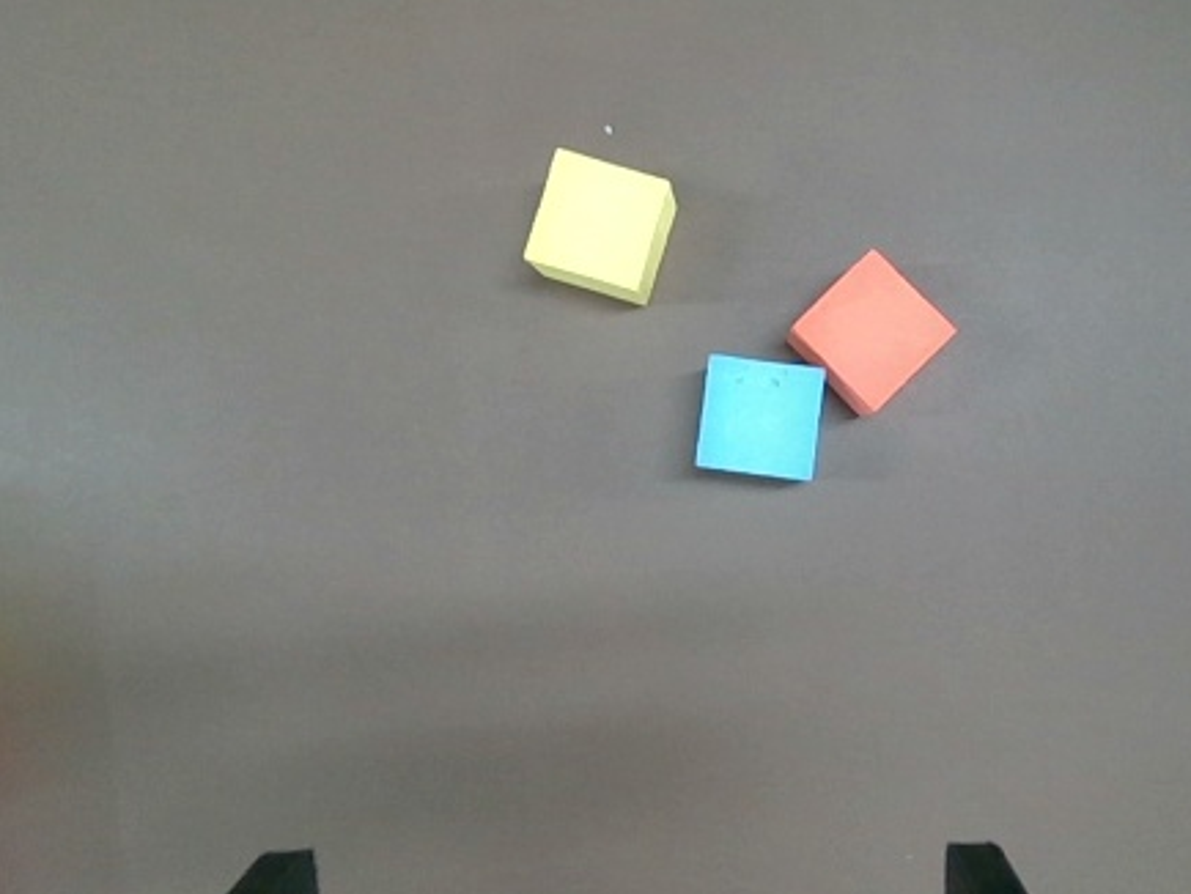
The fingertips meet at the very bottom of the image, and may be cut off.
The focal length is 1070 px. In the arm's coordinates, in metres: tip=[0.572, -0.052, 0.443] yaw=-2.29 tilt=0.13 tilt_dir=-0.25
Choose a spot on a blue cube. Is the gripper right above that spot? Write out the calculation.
Blue cube: pixel (761, 404)
Going straight down, the gripper lands at: (724, 582)
Offset right in the image ≈ 0.022 m
Offset up in the image ≈ 0.098 m
Image right, in the arm's axes = (cos(yaw), sin(yaw)) = (cos(-2.29), sin(-2.29)) = (-0.659, -0.752)
Image up, in the arm's axes = (-sin(yaw), cos(yaw)) = (0.752, -0.659)
Move = offset right × image right + offset up × image up = 0.022 × (-0.659, -0.752) + 0.098 × (0.752, -0.659) = (0.059, -0.081) m
Goal = tip + move = (0.572, -0.052) + (0.059, -0.081) = (0.631, -0.133) m
Distance to move = √(0.059² + (-0.081)²) = 0.100 m
Lined up (within 0.02 m)? 0.100 ≥ 0.02, so no
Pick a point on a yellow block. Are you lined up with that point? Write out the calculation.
Yellow block: pixel (602, 226)
Going straight down, the gripper lands at: (724, 582)
Offset right in the image ≈ -0.060 m
Offset up in the image ≈ 0.191 m
Image right, in the arm's axes = (cos(yaw), sin(yaw)) = (cos(-2.29), sin(-2.29)) = (-0.659, -0.752)
Image up, in the arm's axes = (-sin(yaw), cos(yaw)) = (0.752, -0.659)
Move = offset right × image right + offset up × image up = -0.060 × (-0.659, -0.752) + 0.191 × (0.752, -0.659) = (0.183, -0.081) m
Goal = tip + move = (0.572, -0.052) + (0.183, -0.081) = (0.755, -0.133) m
Distance to move = √(0.183² + (-0.081)²) = 0.200 m
Lined up (within 0.02 m)? 0.200 ≥ 0.02, so no
